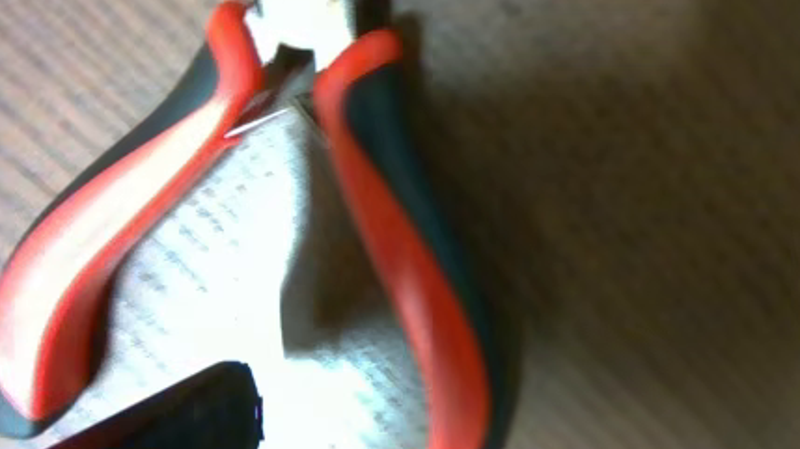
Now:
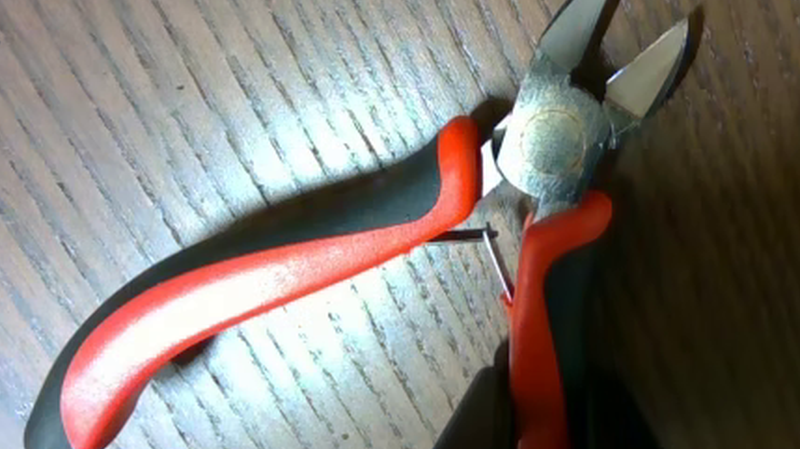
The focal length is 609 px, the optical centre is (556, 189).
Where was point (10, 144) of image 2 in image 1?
out of view
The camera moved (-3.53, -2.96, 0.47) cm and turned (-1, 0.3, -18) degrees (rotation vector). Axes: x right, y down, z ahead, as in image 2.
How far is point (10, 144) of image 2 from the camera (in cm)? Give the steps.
In image 1: out of view, so can't triangulate
Estimated depth ≈ 9.3 cm
